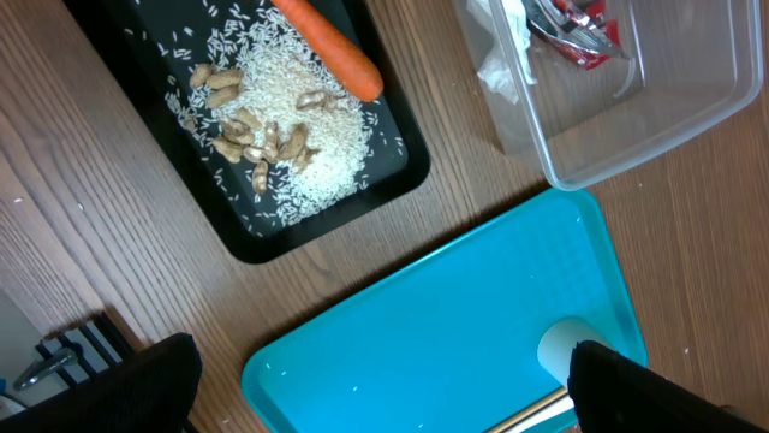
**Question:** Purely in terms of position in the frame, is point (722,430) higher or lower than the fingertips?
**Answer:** lower

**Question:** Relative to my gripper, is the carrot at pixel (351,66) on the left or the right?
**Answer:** left

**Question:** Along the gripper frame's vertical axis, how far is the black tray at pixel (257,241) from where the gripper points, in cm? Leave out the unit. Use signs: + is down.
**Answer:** 10.5

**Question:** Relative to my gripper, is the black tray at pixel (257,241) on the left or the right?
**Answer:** left

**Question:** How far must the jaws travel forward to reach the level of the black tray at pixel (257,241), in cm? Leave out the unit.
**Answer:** 24.2

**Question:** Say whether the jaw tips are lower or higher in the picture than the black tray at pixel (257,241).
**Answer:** lower

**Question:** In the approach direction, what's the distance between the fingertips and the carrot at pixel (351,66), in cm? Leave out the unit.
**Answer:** 26.0

